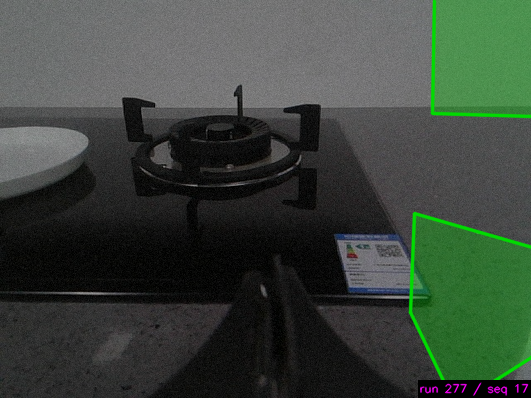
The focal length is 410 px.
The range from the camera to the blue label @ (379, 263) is 26.6 cm.
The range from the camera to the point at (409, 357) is 20.5 cm.
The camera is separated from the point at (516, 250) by 29.4 cm.
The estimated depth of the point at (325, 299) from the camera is 23.7 cm.
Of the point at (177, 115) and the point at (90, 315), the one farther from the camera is the point at (177, 115).
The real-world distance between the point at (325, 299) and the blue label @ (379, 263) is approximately 5.1 cm.
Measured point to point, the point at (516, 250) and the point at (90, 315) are 28.6 cm apart.
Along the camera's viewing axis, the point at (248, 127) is 45.6 cm out.
